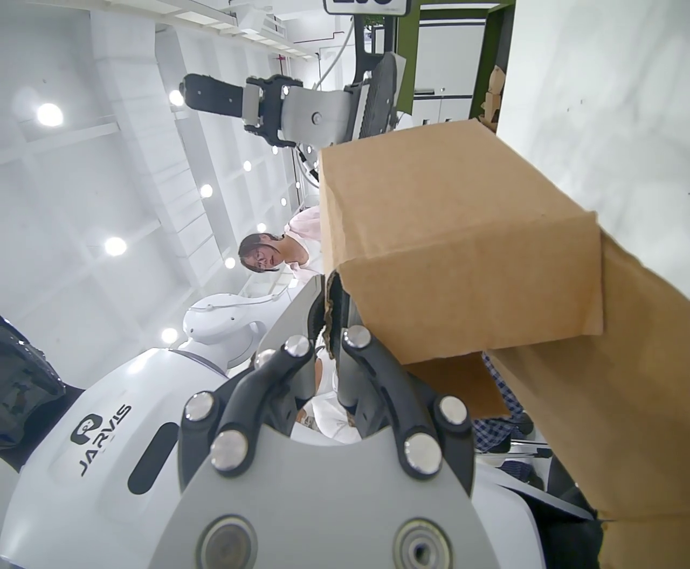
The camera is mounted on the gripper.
the spot at pixel (242, 180) camera depth: 5.29 meters
the spot at pixel (92, 212) camera distance: 3.24 meters
depth separation the spot at pixel (143, 182) to the spot at pixel (298, 186): 3.40 meters
depth order the spot at pixel (328, 154) vs the spot at pixel (136, 82) - farther: the spot at pixel (136, 82)
viewer distance to the spot at pixel (469, 179): 0.08 meters
